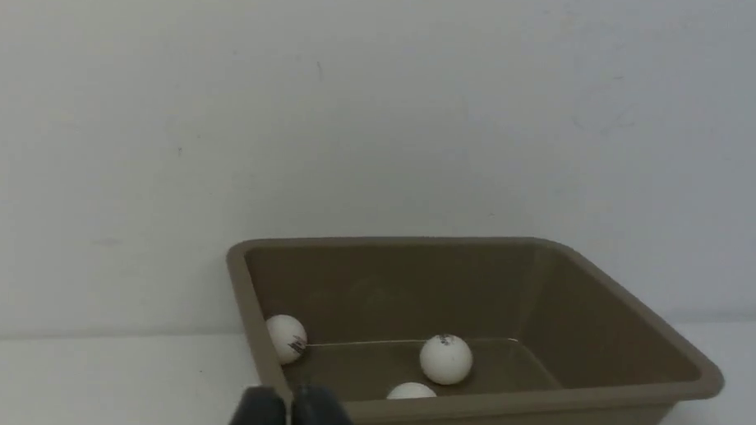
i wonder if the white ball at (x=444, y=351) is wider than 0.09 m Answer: no
